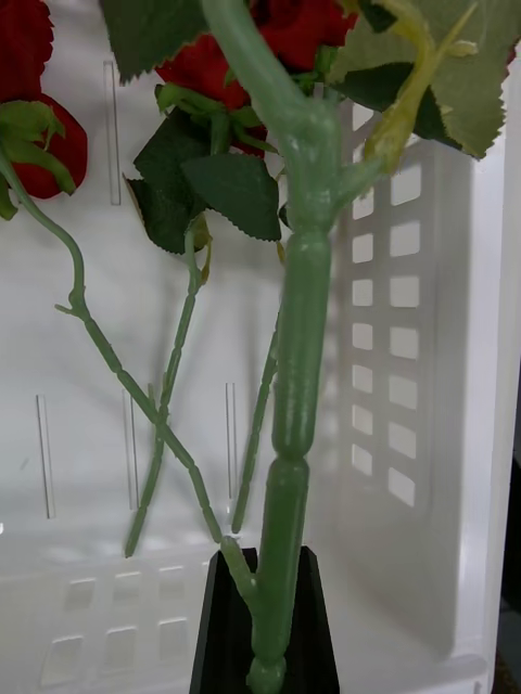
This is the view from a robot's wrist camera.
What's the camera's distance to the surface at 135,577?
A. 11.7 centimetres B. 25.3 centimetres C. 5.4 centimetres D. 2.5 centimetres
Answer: B.
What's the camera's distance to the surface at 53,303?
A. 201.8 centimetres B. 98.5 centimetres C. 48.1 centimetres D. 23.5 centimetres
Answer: D.
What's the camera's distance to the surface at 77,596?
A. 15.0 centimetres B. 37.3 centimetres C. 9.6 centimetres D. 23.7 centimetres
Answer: D.
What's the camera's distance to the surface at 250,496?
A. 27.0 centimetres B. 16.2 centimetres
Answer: A.
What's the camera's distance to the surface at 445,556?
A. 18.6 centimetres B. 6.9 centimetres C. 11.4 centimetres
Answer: A.
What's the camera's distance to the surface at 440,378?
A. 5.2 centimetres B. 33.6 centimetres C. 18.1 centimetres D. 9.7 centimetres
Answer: C.
